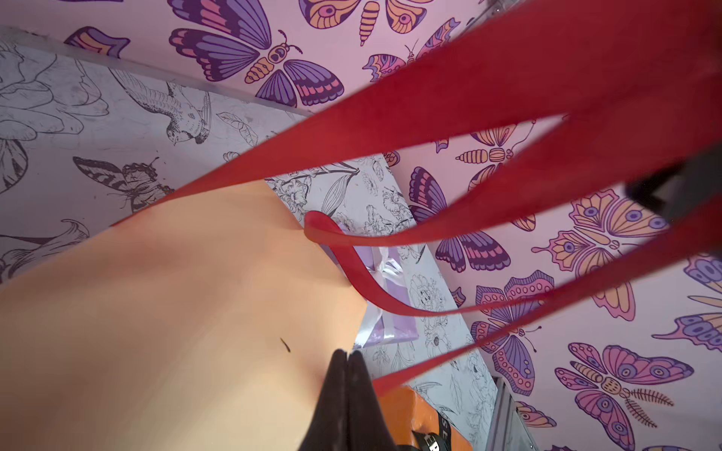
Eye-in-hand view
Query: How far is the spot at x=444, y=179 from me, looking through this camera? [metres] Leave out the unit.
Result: 0.672
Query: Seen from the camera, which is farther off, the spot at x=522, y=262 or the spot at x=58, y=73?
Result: spot at x=522, y=262
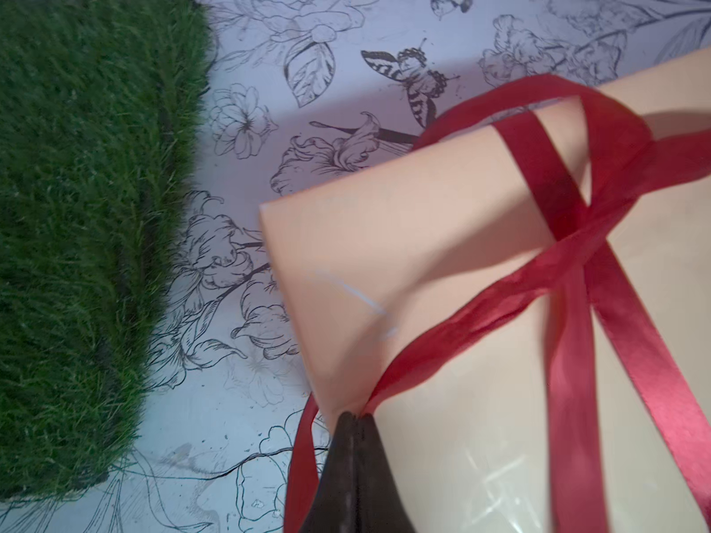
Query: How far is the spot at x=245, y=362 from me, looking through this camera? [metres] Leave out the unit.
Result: 0.221
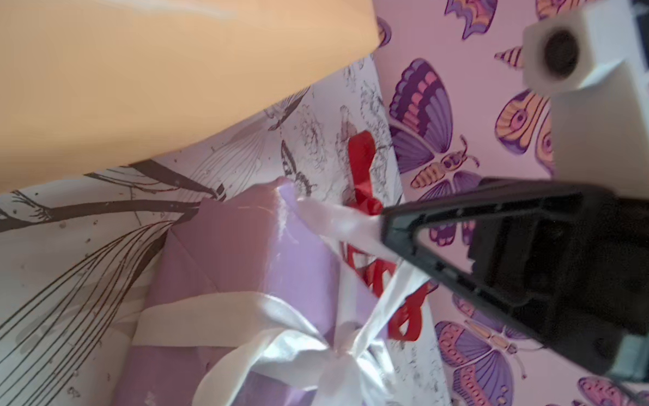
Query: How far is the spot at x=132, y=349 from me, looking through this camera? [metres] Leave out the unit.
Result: 0.153
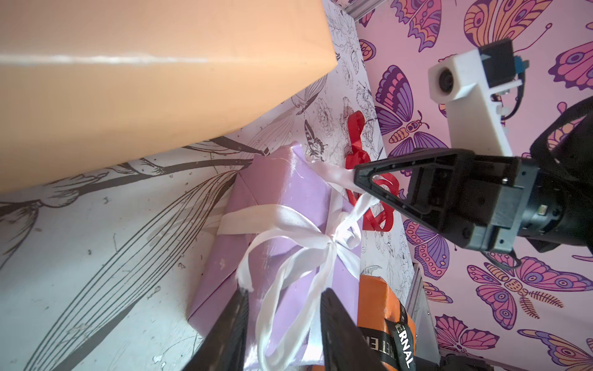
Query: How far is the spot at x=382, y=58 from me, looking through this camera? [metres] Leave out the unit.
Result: 0.578
